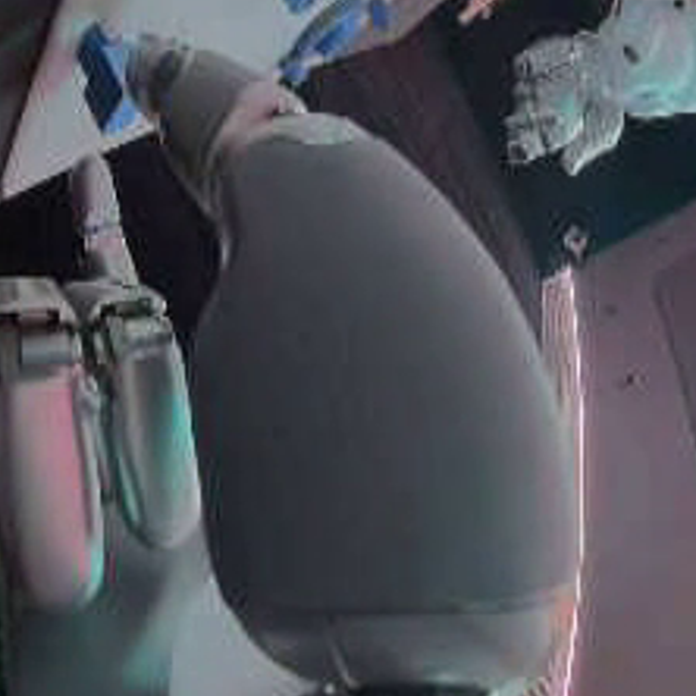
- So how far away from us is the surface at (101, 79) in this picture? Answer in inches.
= 3.9
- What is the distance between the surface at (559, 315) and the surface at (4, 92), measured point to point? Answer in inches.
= 107.9
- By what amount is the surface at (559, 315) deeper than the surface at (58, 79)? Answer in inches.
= 92.7
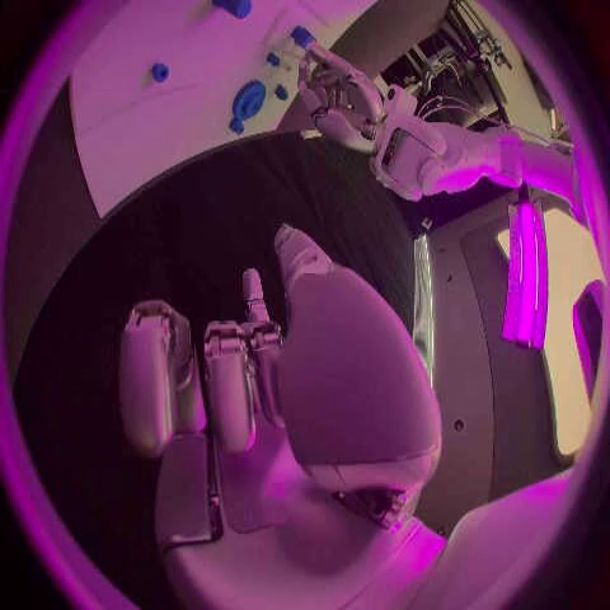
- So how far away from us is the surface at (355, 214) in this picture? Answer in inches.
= 47.6
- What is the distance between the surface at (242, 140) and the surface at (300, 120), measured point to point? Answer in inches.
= 8.4
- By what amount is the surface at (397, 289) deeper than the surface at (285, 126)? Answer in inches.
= 41.4
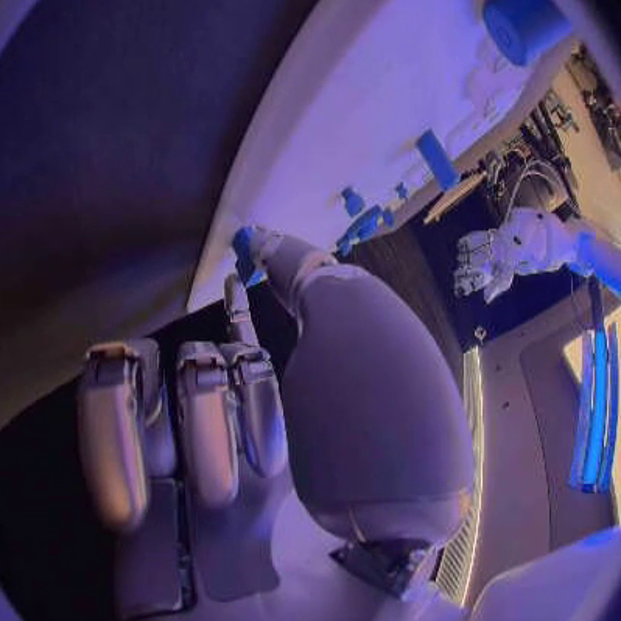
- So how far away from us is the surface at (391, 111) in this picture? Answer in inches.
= 3.2
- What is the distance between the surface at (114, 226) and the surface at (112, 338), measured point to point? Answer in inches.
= 3.8
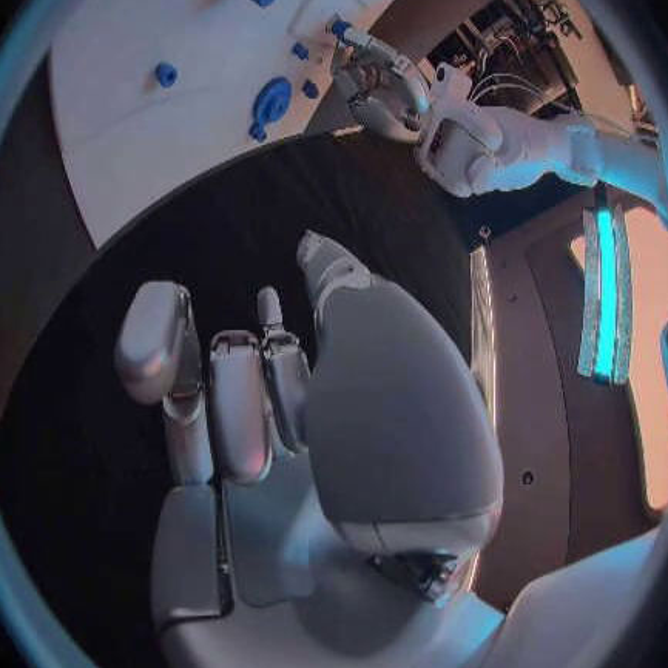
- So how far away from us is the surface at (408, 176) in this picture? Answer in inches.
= 61.5
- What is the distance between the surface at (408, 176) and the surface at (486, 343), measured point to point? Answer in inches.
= 52.6
